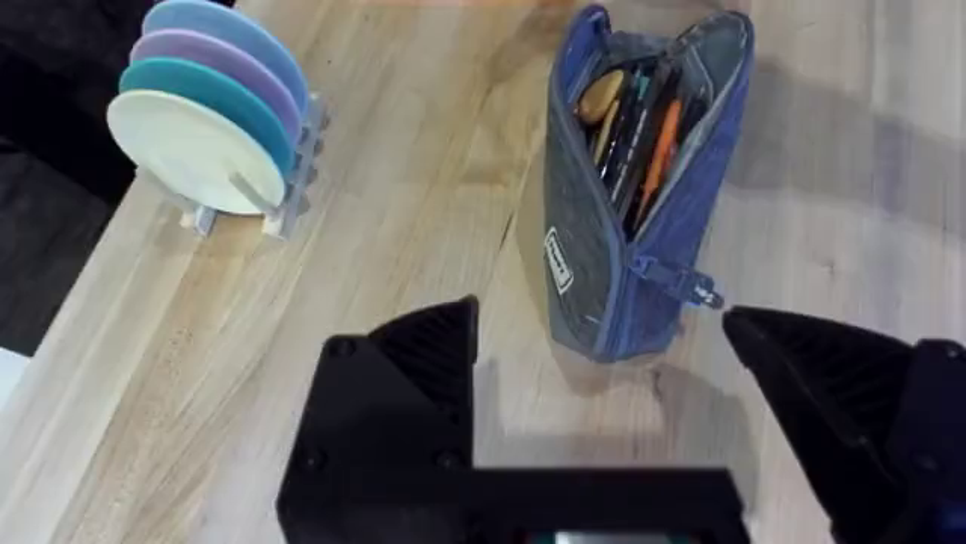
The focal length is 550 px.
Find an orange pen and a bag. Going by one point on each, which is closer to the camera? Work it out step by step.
Orange pen: at (672, 118), depth ≈ 37.6 cm
Bag: at (622, 281), depth ≈ 28.4 cm
Depths: 28.4 < 37.6
Closer to the camera: bag
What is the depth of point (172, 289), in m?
0.412
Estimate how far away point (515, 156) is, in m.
0.415
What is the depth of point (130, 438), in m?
0.372
